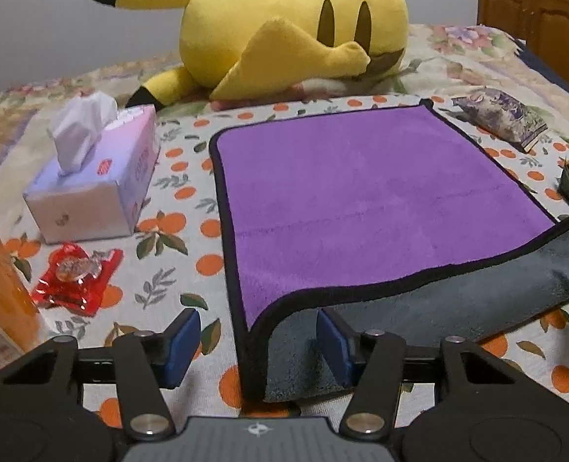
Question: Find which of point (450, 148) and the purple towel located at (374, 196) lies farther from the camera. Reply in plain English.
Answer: Out of point (450, 148) and the purple towel located at (374, 196), the one further from the camera is point (450, 148).

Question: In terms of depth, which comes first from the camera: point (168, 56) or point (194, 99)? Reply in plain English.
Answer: Between point (194, 99) and point (168, 56), the nearer to the camera turns out to be point (194, 99).

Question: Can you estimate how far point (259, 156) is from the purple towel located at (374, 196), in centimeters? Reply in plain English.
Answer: The 3D distance between the purple towel located at (374, 196) and point (259, 156) comes to 12.5 cm.

